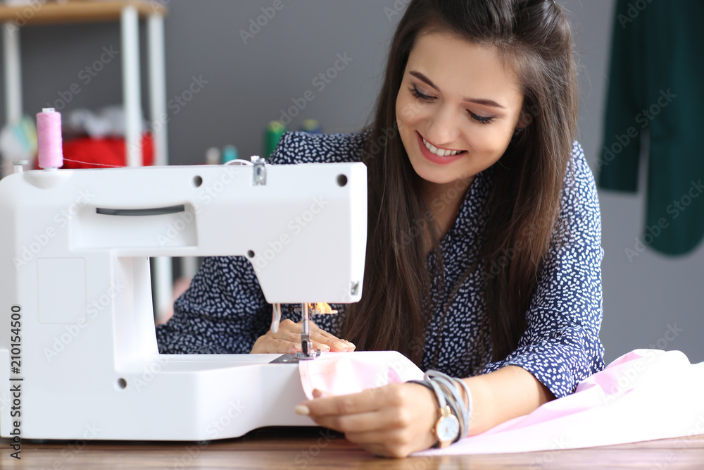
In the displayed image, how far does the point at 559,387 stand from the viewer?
112 centimetres

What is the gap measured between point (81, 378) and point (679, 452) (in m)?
0.84

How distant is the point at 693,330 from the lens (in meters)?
3.01

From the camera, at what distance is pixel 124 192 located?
106 centimetres

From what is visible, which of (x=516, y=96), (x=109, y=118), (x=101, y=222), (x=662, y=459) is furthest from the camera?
(x=109, y=118)

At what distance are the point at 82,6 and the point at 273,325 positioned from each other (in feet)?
7.64

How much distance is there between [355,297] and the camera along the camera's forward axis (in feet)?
3.44

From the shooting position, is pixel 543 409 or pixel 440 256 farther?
pixel 440 256

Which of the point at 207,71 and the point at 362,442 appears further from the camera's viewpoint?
the point at 207,71

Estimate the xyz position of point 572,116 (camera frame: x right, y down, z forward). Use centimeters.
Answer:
(47, -25, 151)

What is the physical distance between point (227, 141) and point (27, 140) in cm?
84

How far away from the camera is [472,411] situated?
99 cm

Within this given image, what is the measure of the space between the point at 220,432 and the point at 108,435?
0.17 metres

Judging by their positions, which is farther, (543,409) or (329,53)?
(329,53)

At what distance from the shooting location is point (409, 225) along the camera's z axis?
1.54m

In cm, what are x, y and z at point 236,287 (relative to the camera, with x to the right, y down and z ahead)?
(-25, 11, 151)

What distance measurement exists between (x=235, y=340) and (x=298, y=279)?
1.81 ft

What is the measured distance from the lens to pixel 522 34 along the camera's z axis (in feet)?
4.50

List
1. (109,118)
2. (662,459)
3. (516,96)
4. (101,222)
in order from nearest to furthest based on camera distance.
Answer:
(662,459)
(101,222)
(516,96)
(109,118)

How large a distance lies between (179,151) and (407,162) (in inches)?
77.8

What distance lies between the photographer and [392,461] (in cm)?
91

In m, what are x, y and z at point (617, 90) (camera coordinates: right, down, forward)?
(0.96, -0.52, 2.58)

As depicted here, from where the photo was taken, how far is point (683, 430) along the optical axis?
3.33 feet
